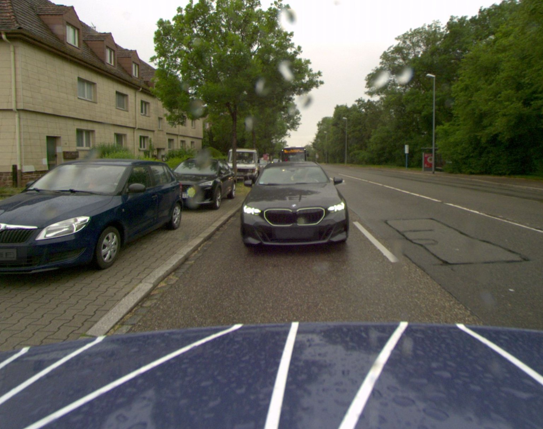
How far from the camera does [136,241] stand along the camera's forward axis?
537 cm

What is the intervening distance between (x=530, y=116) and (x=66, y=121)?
1059 inches

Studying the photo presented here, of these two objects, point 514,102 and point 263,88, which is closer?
point 263,88

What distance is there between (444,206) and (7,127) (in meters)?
16.8

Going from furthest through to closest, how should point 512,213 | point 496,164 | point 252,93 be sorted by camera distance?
point 496,164, point 252,93, point 512,213

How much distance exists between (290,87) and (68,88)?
10.7m

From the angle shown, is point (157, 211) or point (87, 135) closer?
point (157, 211)

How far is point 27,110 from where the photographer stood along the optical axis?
13399 mm

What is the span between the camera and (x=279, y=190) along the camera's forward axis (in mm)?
6789

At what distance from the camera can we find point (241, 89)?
12.0m

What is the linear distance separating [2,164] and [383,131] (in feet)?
154

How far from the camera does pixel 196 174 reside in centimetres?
1200

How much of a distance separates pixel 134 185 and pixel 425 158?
3874cm

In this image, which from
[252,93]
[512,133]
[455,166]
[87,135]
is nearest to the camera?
[252,93]

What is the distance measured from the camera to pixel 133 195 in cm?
507

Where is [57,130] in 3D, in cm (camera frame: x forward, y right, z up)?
(1541, -993, 399)

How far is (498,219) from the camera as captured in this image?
7.74 meters

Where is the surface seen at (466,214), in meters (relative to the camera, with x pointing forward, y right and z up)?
(8.54, 5.37, 0.00)

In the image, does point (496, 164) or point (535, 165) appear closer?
point (535, 165)

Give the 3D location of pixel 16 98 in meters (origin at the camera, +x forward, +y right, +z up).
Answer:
(12.98, -10.03, 4.63)

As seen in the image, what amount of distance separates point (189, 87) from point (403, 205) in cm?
968

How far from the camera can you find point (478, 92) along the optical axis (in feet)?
82.7

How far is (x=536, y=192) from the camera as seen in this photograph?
1525 cm
